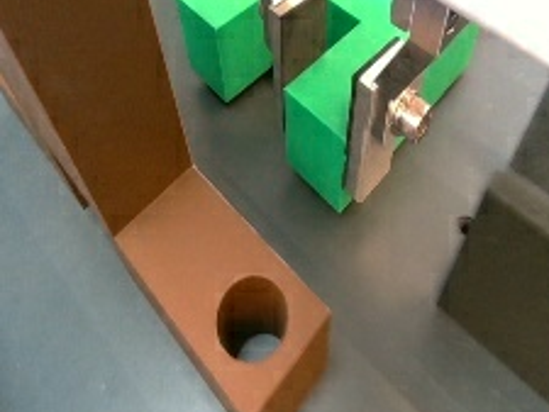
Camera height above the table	0.124 m
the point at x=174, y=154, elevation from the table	0.038 m
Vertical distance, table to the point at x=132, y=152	0.047 m
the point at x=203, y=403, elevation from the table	0.000 m
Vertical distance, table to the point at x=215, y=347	0.030 m
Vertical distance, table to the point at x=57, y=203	0.000 m
